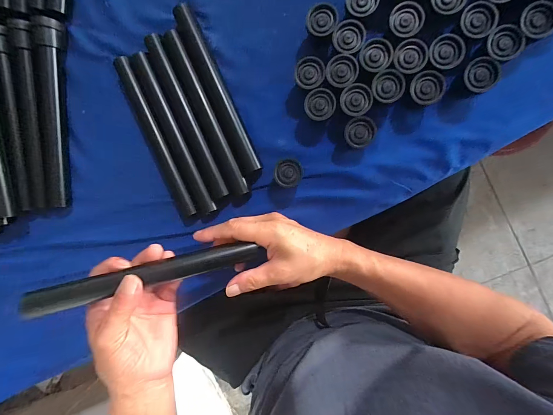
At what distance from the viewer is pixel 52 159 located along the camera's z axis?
1.219 ft

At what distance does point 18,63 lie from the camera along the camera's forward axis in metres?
0.356

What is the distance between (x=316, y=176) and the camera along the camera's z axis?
1.127 ft

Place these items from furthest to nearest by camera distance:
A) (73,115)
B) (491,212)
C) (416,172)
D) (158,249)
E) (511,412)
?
(491,212) > (73,115) > (416,172) > (158,249) > (511,412)

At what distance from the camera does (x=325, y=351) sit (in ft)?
1.036

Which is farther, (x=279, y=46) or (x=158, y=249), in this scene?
(x=279, y=46)

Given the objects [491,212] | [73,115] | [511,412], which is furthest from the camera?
[491,212]

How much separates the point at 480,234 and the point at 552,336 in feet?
2.715

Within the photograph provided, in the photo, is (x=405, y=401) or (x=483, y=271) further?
(x=483, y=271)

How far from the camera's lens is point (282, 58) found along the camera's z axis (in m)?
0.339

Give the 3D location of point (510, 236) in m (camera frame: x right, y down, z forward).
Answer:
(0.808, 0.101, 0.926)

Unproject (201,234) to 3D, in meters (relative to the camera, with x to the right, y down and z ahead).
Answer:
(-0.080, 0.029, 0.285)

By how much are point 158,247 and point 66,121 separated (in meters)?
0.258

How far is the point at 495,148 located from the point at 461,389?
0.254 meters

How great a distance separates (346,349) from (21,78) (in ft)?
1.798

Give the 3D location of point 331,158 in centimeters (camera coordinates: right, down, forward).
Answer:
(7.0, -6.2, 33.9)

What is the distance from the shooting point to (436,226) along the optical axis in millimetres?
402

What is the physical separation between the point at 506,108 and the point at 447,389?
0.984 feet

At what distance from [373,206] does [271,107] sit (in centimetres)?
18.2

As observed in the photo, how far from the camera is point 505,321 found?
28.0 cm

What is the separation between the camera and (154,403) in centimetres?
27.6

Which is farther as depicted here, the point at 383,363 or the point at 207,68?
the point at 207,68

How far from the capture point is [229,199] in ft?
1.141
